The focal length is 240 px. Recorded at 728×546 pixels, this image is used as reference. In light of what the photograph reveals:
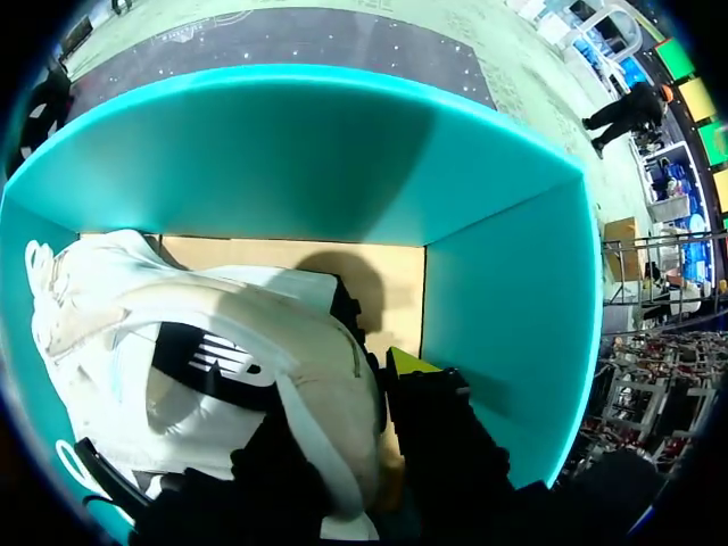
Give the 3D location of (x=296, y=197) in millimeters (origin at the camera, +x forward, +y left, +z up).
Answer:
(92, 30, 26)

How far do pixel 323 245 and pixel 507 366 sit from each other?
0.13 m

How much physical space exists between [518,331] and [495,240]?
0.04 meters

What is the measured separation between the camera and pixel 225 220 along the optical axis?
0.11 metres

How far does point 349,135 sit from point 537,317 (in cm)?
9.0

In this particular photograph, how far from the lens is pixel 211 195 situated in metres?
0.08

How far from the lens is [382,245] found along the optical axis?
0.17 metres

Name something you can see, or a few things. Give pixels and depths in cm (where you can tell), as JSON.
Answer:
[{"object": "shoebox", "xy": [501, 295], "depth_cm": 9.8}, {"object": "shoe", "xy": [172, 340]}]

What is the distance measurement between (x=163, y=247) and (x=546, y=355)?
0.24 m

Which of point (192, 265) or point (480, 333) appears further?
point (192, 265)

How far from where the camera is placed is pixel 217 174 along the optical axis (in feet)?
0.22

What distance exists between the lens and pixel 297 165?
0.225 feet

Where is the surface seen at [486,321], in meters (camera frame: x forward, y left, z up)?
(0.107, -0.058, -0.029)

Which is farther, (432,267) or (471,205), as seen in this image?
(432,267)

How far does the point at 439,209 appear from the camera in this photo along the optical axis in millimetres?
103

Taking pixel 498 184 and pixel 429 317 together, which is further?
pixel 429 317

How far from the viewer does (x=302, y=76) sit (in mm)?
36

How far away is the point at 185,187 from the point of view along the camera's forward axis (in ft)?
0.24
